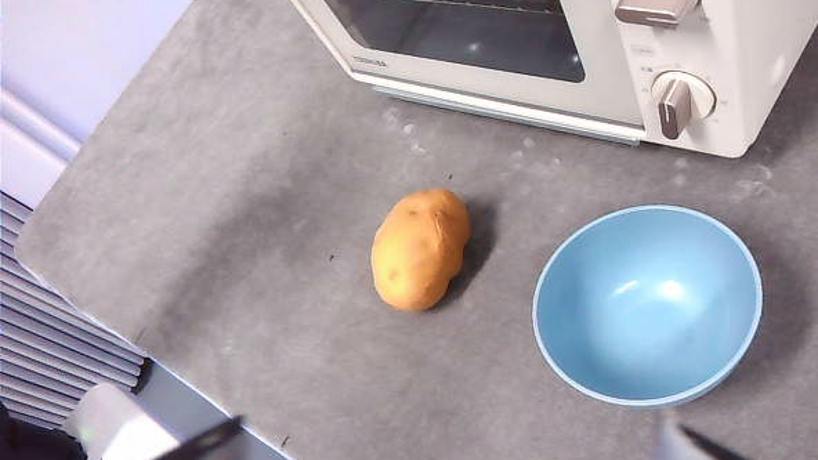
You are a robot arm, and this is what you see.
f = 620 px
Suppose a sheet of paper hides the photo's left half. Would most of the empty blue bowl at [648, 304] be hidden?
No.
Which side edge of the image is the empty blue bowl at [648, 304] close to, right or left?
Right.
